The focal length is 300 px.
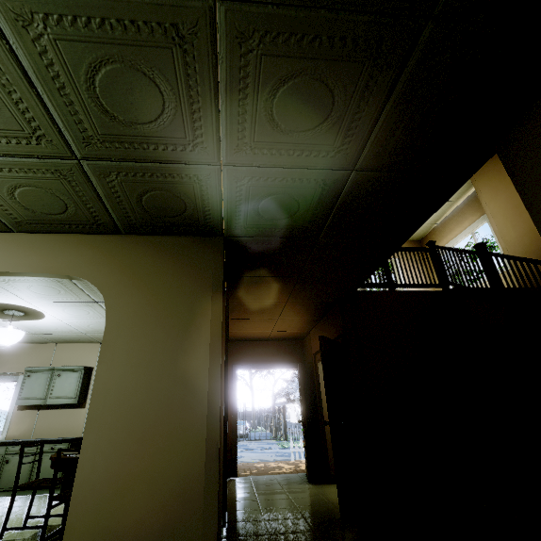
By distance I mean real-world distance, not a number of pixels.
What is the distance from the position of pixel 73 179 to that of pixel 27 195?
487mm

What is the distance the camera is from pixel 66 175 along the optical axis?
2.18 m

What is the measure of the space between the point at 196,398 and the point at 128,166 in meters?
1.85

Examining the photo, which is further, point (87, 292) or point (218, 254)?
point (87, 292)

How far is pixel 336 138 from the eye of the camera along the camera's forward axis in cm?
203

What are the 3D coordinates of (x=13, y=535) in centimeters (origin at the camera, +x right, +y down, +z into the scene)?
(-298, 306, 346)

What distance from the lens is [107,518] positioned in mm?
2042

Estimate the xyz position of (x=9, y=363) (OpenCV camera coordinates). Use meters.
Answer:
(-5.90, 2.09, 6.65)

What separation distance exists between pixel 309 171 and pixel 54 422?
7466mm

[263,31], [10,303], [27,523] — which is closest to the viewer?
[263,31]

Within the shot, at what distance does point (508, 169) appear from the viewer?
6.71 ft

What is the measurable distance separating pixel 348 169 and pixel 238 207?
97 cm

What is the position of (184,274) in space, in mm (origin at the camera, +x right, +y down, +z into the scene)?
(-830, 38, 2852)

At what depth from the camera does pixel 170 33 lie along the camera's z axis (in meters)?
1.39

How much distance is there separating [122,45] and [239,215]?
153cm

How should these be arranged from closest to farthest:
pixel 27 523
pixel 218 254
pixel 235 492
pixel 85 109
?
pixel 85 109 → pixel 218 254 → pixel 27 523 → pixel 235 492

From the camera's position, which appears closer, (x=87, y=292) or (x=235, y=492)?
(x=87, y=292)

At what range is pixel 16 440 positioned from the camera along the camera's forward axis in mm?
5688

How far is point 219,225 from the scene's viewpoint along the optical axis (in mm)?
2895

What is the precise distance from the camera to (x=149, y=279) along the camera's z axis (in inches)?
110

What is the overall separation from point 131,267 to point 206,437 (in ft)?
5.35

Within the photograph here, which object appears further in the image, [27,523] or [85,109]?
[27,523]

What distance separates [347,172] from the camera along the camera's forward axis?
234 centimetres
